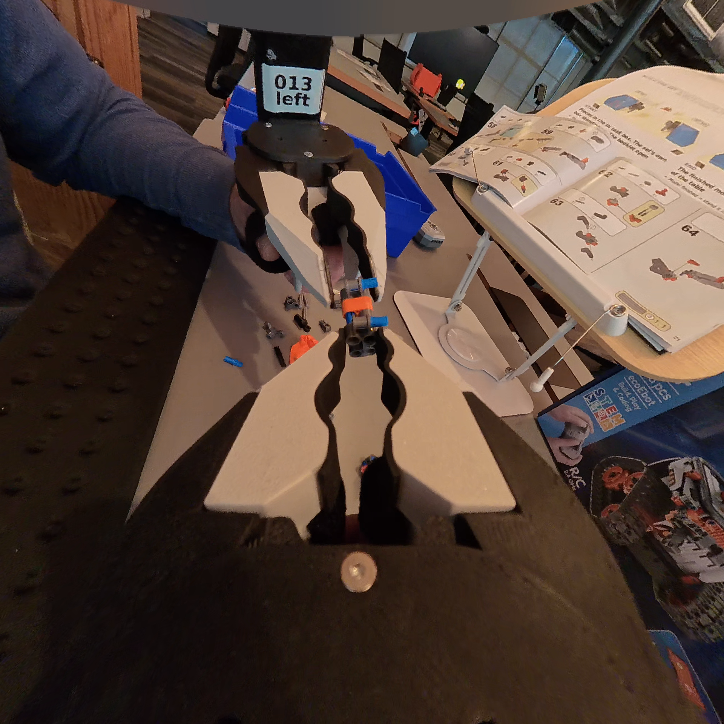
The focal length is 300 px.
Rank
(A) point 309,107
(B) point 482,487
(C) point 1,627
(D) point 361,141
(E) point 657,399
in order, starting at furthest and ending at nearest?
(D) point 361,141 > (E) point 657,399 > (A) point 309,107 > (C) point 1,627 > (B) point 482,487

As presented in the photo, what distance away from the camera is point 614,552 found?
30.1 centimetres

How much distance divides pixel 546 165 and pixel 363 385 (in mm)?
304

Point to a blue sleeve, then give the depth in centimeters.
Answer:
(117,129), 29.2 centimeters

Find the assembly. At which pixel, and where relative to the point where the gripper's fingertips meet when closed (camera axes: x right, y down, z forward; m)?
(358, 313), offset (-0.002, -0.008, -0.007)

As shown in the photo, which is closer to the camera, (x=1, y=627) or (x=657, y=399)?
(x=1, y=627)

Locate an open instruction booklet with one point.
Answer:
(587, 188)

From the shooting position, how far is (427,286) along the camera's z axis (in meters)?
0.532

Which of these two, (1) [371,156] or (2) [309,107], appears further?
(1) [371,156]

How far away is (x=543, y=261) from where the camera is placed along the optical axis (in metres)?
0.298

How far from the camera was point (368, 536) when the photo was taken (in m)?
0.240

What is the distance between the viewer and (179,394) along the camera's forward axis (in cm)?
24.1

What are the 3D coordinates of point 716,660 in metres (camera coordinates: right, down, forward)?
(0.268, 0.225, 0.229)

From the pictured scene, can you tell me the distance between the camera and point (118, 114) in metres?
0.296

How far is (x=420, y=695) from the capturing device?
38 mm

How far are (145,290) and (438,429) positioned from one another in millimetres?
287

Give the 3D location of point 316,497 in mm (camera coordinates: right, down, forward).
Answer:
(-11, 31, 70)

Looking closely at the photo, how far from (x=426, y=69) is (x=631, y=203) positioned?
575.5 cm

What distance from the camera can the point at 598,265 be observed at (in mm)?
280

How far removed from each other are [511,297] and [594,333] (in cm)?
41.6
